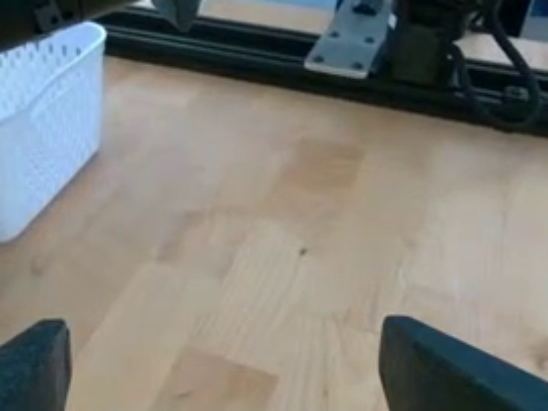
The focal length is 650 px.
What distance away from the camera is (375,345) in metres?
0.334

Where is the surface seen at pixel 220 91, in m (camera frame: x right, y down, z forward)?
(-0.045, -0.093, 0.537)

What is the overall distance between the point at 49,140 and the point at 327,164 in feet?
0.629

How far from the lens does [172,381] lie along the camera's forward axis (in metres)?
0.302

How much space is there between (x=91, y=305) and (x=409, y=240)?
190 mm

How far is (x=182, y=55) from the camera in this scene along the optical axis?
1.835 feet

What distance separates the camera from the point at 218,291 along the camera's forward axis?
0.354 metres

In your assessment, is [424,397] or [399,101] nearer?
[424,397]

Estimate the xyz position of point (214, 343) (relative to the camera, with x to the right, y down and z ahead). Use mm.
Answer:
(-30, 69, 324)

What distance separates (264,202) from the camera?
0.422 m

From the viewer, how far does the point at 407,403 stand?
9.9 cm

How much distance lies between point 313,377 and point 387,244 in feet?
0.368

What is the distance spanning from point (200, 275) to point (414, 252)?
0.125 meters

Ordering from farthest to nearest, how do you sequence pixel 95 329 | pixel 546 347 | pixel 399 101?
pixel 399 101 > pixel 546 347 > pixel 95 329

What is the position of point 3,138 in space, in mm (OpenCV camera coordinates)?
(-137, -35, 314)

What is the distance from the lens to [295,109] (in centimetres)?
52.0

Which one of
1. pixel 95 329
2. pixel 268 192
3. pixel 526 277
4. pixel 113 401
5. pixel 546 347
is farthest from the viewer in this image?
pixel 268 192

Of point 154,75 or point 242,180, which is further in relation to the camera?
point 154,75

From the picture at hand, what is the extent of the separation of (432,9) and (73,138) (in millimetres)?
280

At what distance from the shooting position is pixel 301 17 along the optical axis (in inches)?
25.36

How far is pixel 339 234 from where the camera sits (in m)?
0.403

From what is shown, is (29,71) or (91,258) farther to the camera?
(29,71)
